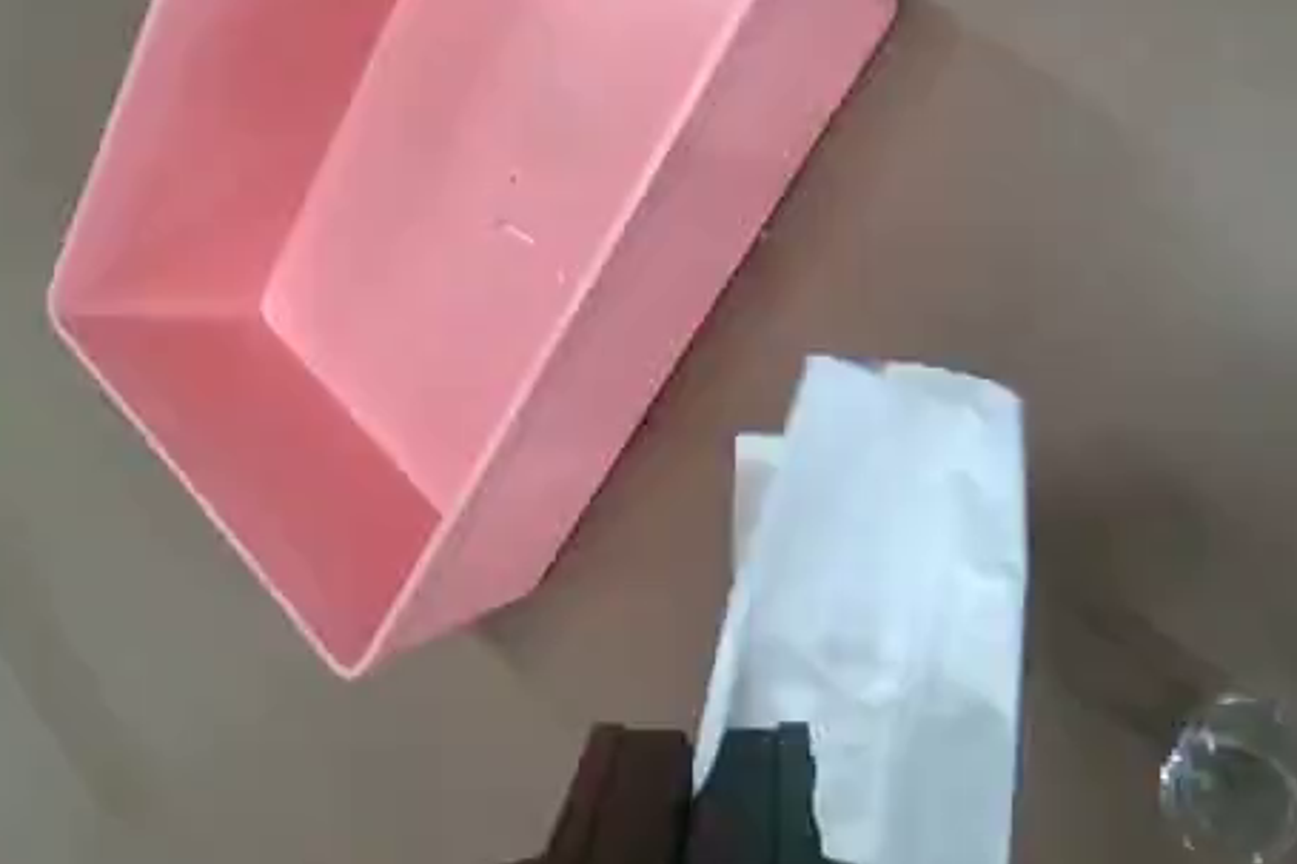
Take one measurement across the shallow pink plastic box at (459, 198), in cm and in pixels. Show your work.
Actual size ~ 25.0 cm
Edge pixels: (155, 7), (685, 341)
Size in pixels = sqrt((685 - 155)**2 + (341 - 7)**2) = 626 px
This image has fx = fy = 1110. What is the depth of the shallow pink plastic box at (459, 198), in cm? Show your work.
Depth = focal length * actual size / size in pixels = 1110 * 25.0 / 626 = 44.3 cm
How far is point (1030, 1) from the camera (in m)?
0.377
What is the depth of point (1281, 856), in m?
0.359
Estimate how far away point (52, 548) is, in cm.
67.6
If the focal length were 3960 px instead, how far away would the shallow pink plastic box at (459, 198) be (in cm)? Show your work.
Depth = focal length * actual size / size in pixels = 3960 * 25.0 / 626 = 158.1 cm
